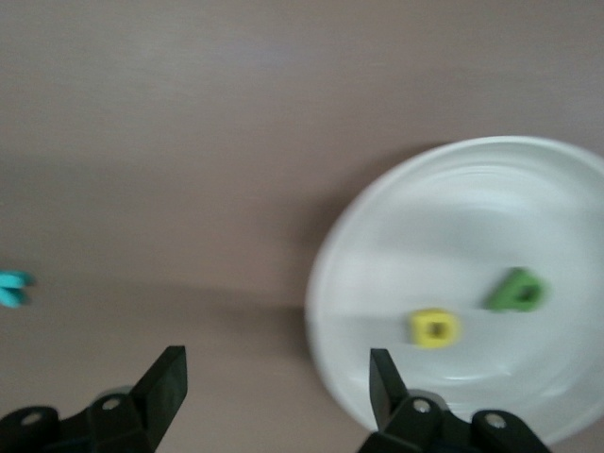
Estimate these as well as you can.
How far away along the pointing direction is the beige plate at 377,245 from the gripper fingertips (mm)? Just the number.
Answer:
59
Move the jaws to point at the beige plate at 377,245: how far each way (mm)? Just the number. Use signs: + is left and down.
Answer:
-55, -43
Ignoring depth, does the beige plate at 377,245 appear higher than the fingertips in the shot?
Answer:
yes
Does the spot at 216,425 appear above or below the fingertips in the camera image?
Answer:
below
